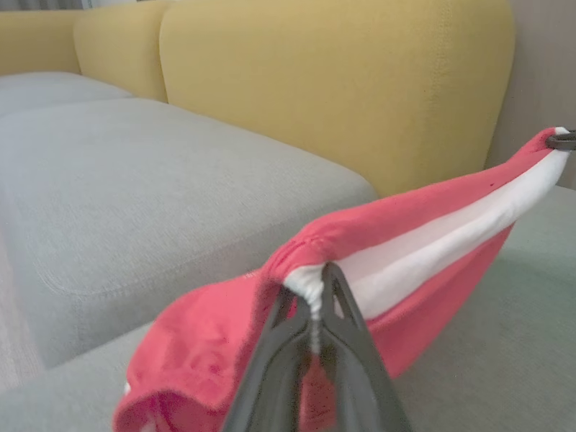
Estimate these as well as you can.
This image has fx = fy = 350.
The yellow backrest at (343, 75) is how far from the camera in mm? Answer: The yellow backrest at (343, 75) sits about 720 mm away.
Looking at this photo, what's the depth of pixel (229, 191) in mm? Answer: I'd say 556 mm.
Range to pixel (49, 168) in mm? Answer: About 664 mm from the camera.
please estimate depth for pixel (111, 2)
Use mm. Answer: Maybe 2426 mm.
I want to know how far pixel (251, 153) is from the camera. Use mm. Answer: 713 mm or so.
